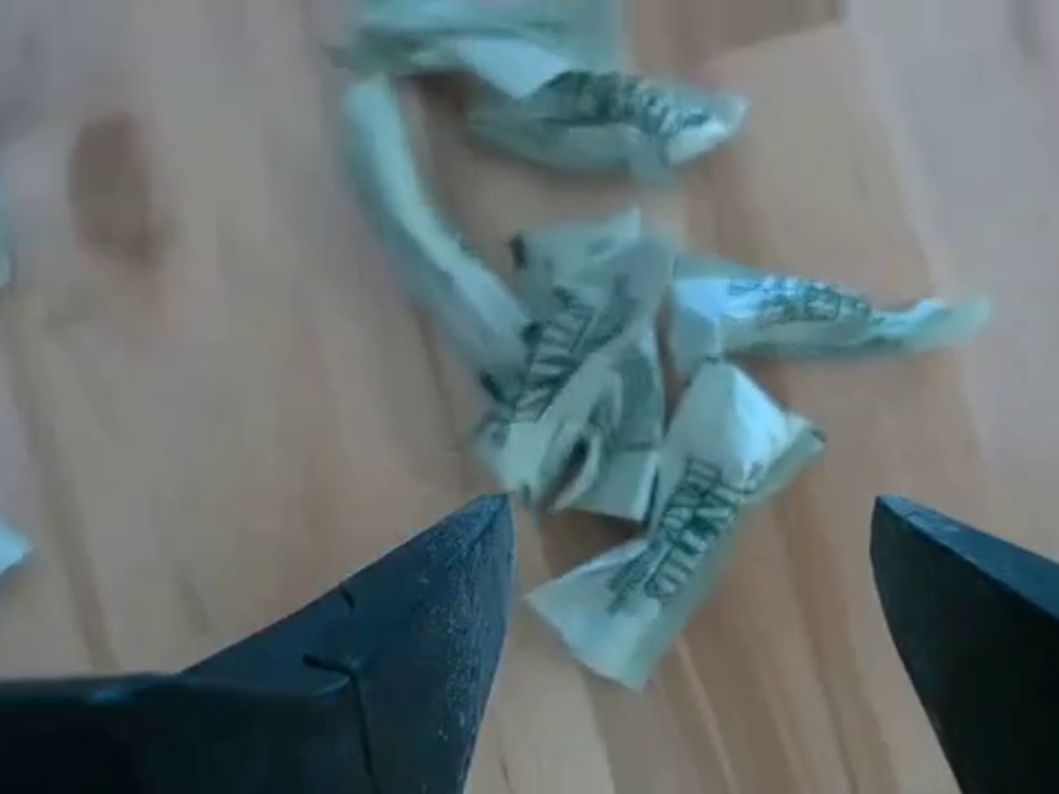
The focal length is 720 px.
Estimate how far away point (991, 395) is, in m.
0.141
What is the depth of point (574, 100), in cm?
13.0
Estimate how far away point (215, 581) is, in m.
0.142
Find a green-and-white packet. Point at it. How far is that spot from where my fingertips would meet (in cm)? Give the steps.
Where the fingertips would meet: at (697, 521), depth ≈ 10.9 cm
Green-and-white packet: at (618, 605), depth ≈ 13.1 cm
Forward = object depth − fingertip depth = 13.1 − 10.9 = 2.2 cm
Right of the fingertips ≈ -1.2 cm
Down from the fingertips ≈ 1.9 cm
Total distance = √(forward² + right² + down²) = √(2.2² + (-1.2)² + 1.9²) = 3.1 cm
